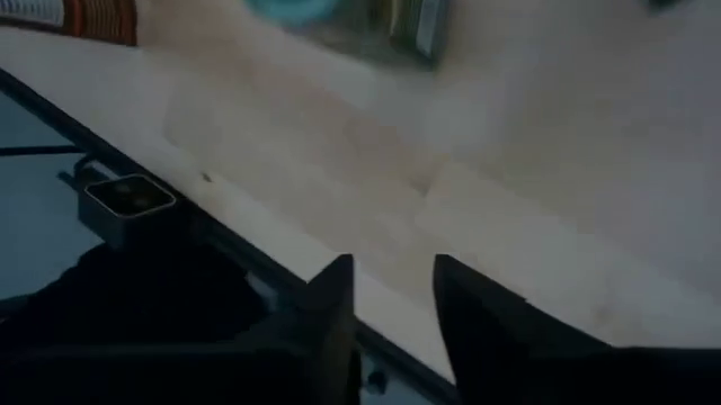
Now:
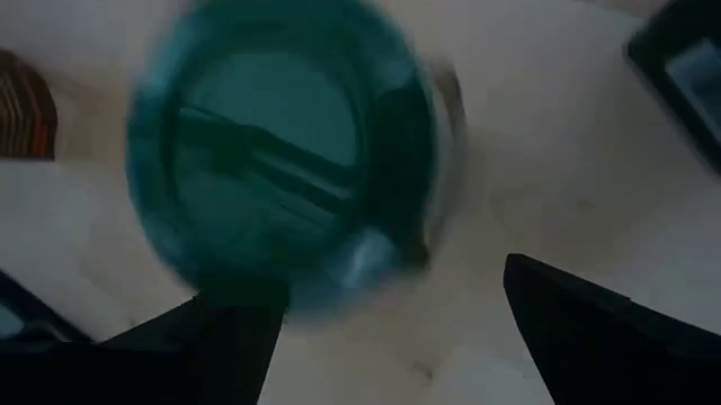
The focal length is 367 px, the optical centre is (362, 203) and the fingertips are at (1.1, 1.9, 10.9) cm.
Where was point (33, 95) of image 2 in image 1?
out of view
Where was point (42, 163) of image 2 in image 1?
[127, 49]
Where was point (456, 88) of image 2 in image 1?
out of view
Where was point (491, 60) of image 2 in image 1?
out of view
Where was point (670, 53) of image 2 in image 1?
out of view
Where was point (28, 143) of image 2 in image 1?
[119, 28]
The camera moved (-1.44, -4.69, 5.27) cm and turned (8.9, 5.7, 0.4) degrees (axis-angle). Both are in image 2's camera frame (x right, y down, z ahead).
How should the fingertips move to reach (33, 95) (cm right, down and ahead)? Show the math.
Match in image 1: out of view, so can't triangulate
Depth ≈ 19.3 cm
Right of the camera ≈ -17.6 cm
Down from the camera ≈ -5.8 cm
Offset = (right, down, depth) − fingertips = (-17.6, -5.8, 19.3) − (1.1, 1.9, 10.9) = (-18.7, -7.7, 8.4) cm
Between the fingers? no
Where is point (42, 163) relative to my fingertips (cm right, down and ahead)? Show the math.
Match in image 1: (127, 49)
Lens distortion: small
With the camera's turn undone = (127, 49) rotated by (-8.9, -5.7, -0.4) degrees = (85, 106)
Disparity in y = 106 − 163 = -57 px
Pixels from centre = 106 − 203 = -97 px
Depth = (focal length × move down − pixels from centre × move ahead) / disparity = (367 × (-4.69) − (-97) × 5.27) / (-57) = (-1721.23 − (-511.19)) / (-57) = -1210.04 / (-57) = 21.2 cm
Right of the camera ≈ -18.8 cm
Down from the camera ≈ -2.3 cm
Offset = (right, down, depth) − fingertips = (-18.8, -2.3, 21.2) − (1.1, 1.9, 10.9) = (-19.9, -4.2, 10.3) cm
Between the fingers? no
